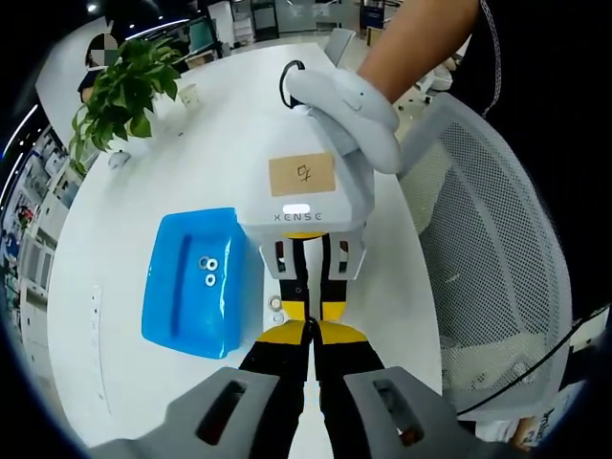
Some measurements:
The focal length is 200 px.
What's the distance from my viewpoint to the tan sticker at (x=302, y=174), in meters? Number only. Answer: 0.073
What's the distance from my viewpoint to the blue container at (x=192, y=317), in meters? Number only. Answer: 0.209
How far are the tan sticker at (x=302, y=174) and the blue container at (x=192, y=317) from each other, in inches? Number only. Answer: 9.5
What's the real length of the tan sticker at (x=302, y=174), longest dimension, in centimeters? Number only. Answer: 2.4
